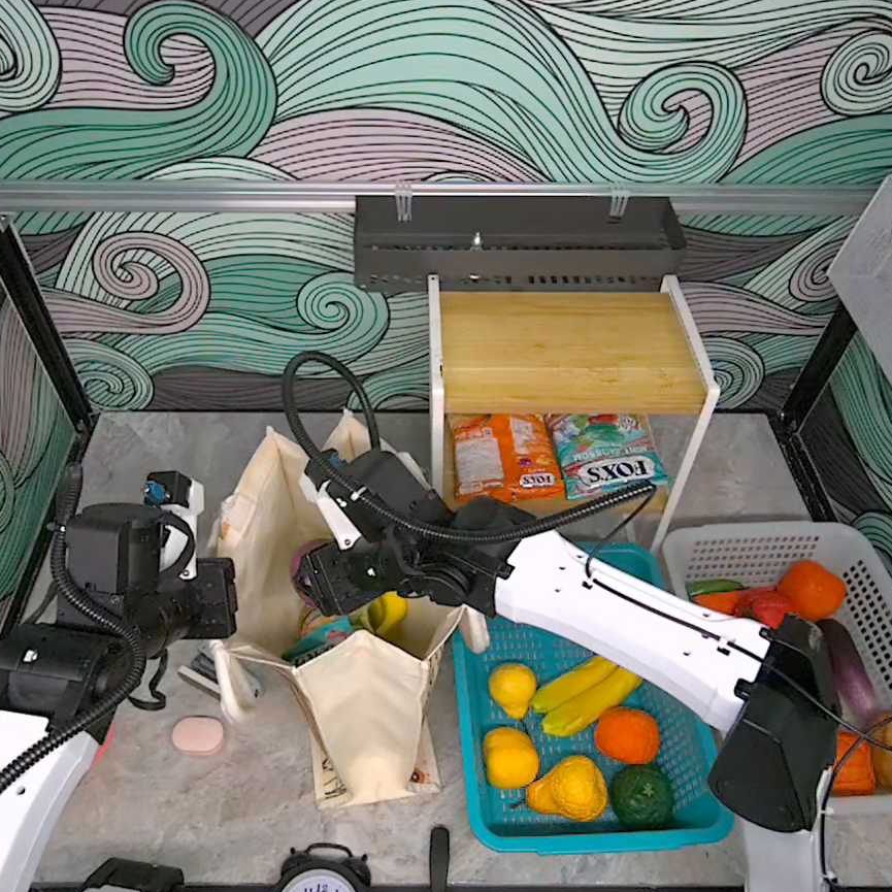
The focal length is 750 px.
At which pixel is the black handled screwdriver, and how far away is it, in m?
(438, 853), 0.799 m
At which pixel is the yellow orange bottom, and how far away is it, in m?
(510, 760), 0.820 m
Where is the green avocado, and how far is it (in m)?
(640, 798), 0.790 m
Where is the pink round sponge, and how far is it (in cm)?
(189, 735), 87.5 cm
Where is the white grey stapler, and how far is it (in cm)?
(200, 669), 92.4 cm
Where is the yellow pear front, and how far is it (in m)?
(575, 788), 0.794 m
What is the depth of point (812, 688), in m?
0.486
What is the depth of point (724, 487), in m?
1.148
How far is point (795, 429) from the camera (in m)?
1.271
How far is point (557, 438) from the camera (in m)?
0.958
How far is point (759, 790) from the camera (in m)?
0.488
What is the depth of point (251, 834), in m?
0.824
